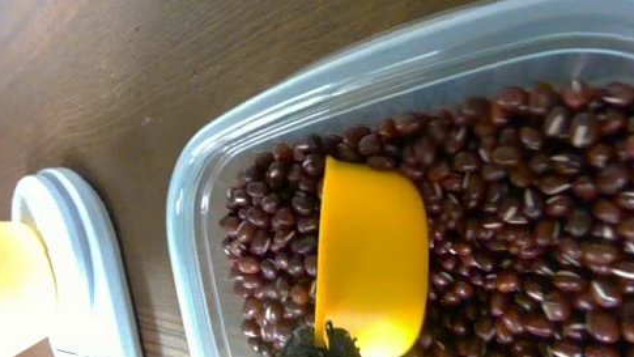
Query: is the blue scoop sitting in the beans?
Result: There's a scoop in the beans, but it's yellow, not blue.
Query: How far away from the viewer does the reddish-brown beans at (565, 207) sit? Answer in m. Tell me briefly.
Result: 0.10 m.
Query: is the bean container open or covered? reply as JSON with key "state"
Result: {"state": "open"}
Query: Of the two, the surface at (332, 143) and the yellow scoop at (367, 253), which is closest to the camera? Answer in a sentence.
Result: The yellow scoop at (367, 253) sits closer.
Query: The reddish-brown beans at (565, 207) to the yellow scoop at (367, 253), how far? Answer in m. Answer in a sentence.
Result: That's roughly 0.05 m.
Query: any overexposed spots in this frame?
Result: Yes, at the lower left
